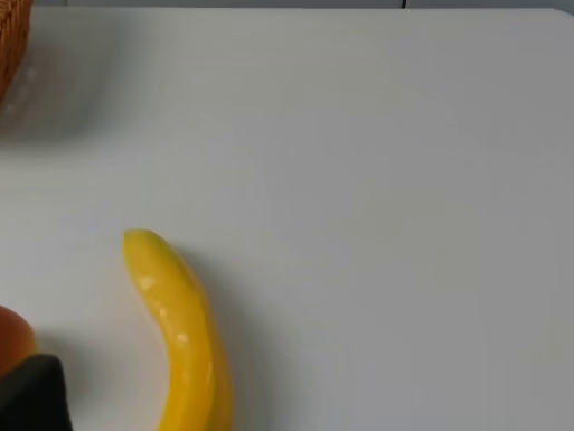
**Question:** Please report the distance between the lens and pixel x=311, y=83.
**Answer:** 58.1 centimeters.

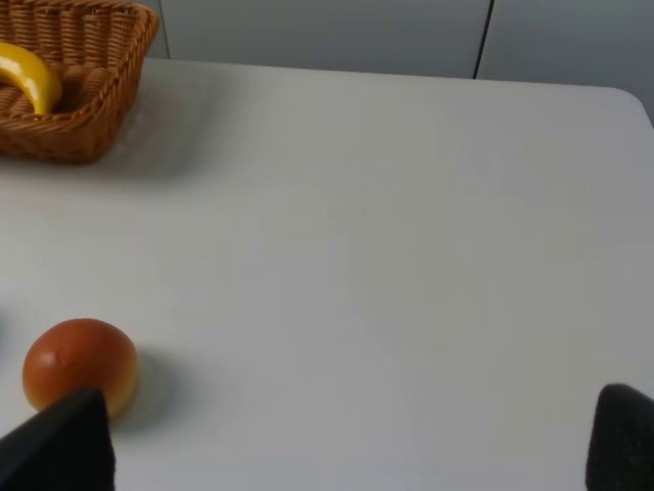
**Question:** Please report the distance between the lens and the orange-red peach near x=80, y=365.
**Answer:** 36.3 centimeters.

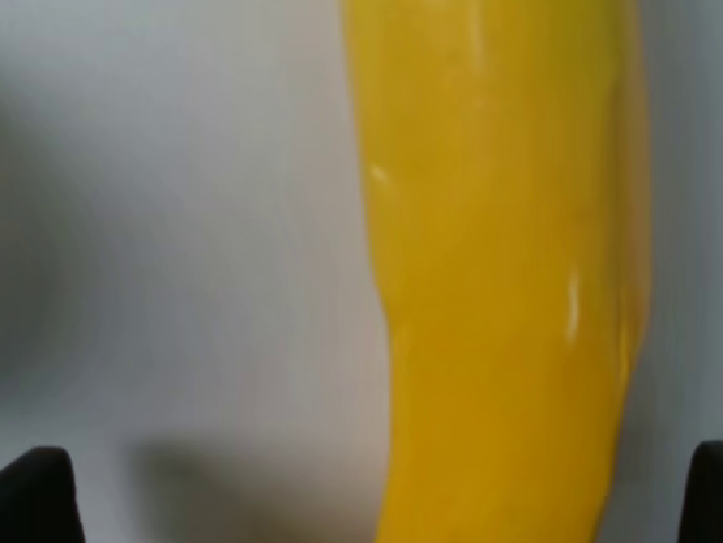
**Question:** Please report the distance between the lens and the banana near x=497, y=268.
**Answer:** 10.6 centimeters.

